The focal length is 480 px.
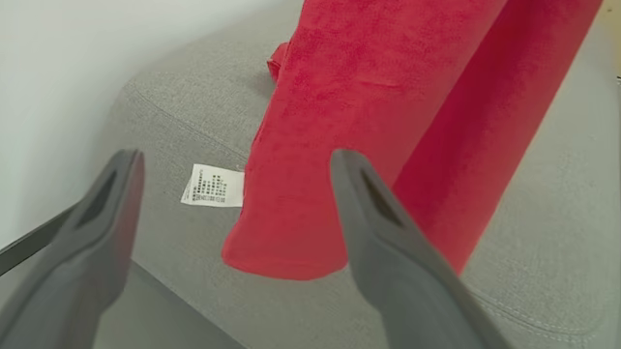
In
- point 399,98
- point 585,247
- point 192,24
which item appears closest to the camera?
point 399,98

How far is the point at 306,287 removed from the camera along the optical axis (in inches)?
17.51

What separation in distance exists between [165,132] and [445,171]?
1.009 feet

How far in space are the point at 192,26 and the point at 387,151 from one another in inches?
22.36

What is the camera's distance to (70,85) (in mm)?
558

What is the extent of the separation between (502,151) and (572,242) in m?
0.244

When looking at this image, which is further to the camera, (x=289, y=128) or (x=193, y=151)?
(x=193, y=151)

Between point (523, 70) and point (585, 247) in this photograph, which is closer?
point (523, 70)

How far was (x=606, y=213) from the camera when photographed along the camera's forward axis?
51.0cm

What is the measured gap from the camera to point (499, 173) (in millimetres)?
257

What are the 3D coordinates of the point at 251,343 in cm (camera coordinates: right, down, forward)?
(-6.3, 17.4, 52.1)

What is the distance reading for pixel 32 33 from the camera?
467 millimetres

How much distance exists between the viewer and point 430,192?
0.268 m

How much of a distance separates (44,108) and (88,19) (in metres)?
0.124

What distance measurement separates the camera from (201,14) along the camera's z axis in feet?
2.318

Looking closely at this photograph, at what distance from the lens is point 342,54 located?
210mm

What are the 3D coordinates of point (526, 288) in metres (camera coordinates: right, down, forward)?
(0.165, 0.086, 0.406)

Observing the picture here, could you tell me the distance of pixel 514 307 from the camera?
401 mm

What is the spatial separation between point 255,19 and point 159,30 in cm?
14.2

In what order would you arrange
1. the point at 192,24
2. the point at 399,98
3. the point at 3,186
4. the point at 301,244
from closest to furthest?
the point at 399,98 → the point at 301,244 → the point at 3,186 → the point at 192,24

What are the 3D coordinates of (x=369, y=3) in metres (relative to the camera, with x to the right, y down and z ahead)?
(0.025, -0.072, 0.196)

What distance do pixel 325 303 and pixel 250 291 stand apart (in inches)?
3.19
